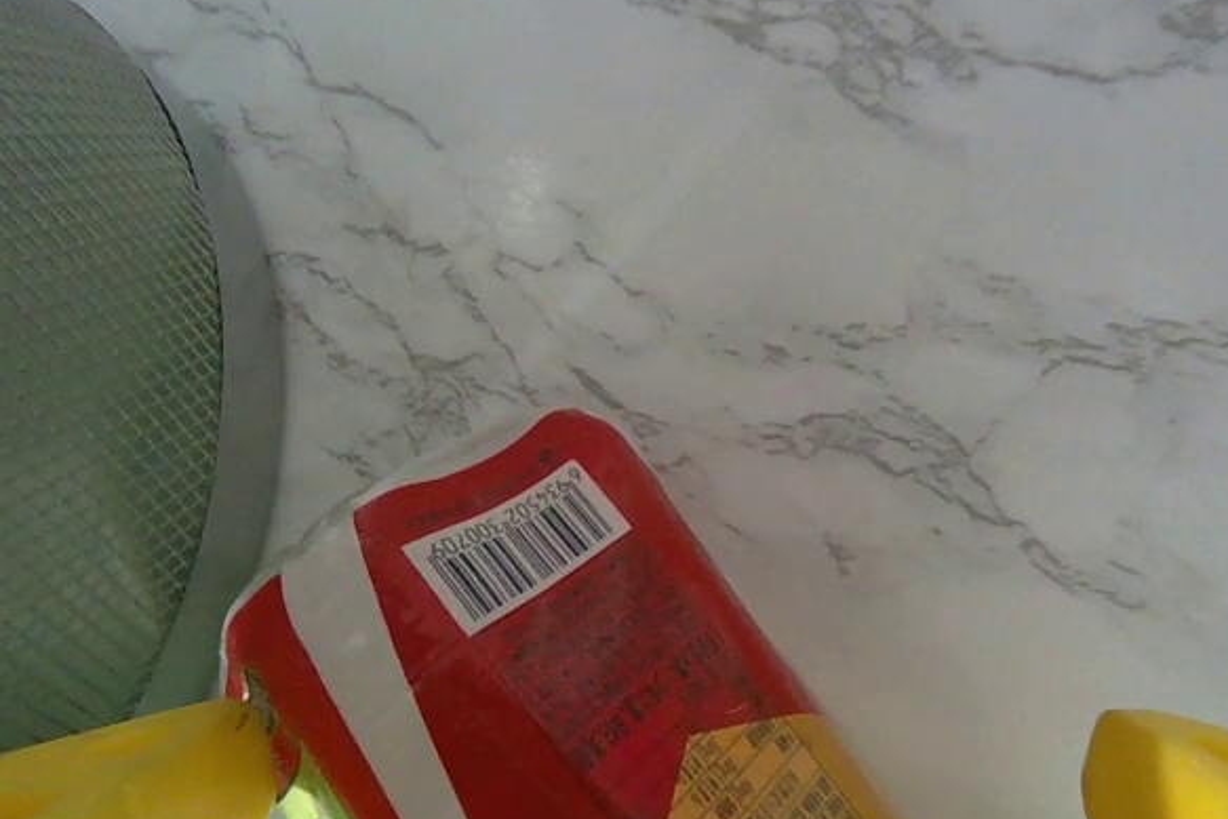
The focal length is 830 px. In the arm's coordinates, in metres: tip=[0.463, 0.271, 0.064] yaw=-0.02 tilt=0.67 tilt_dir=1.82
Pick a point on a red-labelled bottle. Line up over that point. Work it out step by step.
Red-labelled bottle: pixel (569, 697)
Going straight down, the gripper lands at: (678, 750)
Error right in the image ≈ -0.008 m
Error up in the image ≈ 0.007 m
Image right, in the arm's axes = (cos(yaw), sin(yaw)) = (cos(-0.02), sin(-0.02)) = (1.000, -0.020)
Image up, in the arm's axes = (-sin(yaw), cos(yaw)) = (0.020, 1.000)
Move = error right × image right + error up × image up = -0.008 × (1.000, -0.020) + 0.007 × (0.020, 1.000) = (-0.008, 0.007) m
Target = tip + move = (0.463, 0.271) + (-0.008, 0.007) = (0.455, 0.278) m
Length of the move = √((-0.008)² + 0.007²) = 0.011 m
Already lined up (within 0.02 m)? 0.011 < 0.02, so yes
